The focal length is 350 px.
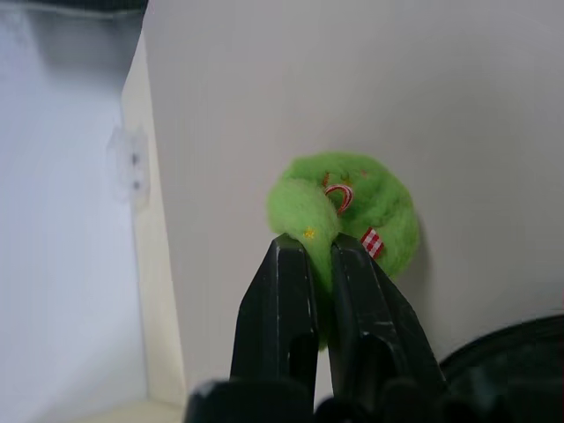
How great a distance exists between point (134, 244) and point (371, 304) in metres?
0.662

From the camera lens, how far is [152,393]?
583 mm

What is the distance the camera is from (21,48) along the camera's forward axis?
724 mm

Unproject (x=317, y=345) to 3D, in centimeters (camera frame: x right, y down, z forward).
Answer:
(0.6, 2.4, 6.2)

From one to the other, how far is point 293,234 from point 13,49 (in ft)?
3.000

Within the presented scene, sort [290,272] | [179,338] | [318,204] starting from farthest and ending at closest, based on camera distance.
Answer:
[179,338], [318,204], [290,272]

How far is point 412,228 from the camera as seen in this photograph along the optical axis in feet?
0.359

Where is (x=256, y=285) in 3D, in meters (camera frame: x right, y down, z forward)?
(-0.005, 0.015, 0.072)

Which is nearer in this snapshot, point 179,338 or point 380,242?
point 380,242

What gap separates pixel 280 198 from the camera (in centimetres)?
9.7

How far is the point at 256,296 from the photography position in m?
0.069

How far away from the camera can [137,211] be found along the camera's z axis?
2.151 ft

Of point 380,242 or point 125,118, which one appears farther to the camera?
point 125,118

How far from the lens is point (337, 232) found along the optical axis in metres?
0.089

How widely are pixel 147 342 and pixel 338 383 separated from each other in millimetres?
647

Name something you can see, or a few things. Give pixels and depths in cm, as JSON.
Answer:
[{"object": "fuzzy green ball", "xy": [370, 211], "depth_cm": 10.7}]

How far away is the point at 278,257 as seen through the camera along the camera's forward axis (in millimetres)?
75

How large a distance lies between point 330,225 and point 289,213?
11 mm
